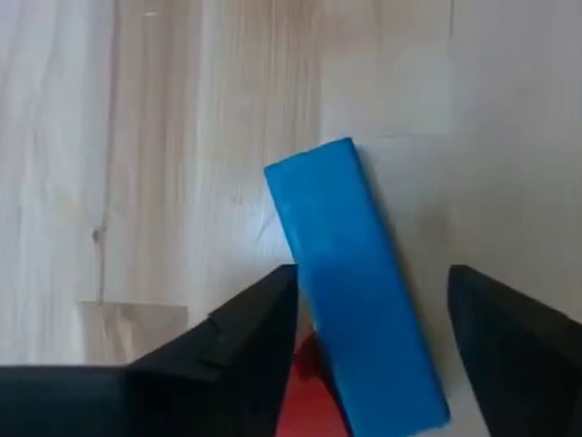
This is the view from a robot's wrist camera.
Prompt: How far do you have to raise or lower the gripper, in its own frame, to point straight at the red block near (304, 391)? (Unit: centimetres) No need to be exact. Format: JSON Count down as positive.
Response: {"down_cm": 4}

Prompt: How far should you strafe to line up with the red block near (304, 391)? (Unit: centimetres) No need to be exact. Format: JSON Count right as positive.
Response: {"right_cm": -2}

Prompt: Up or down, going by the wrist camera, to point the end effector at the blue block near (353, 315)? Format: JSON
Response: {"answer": "down"}

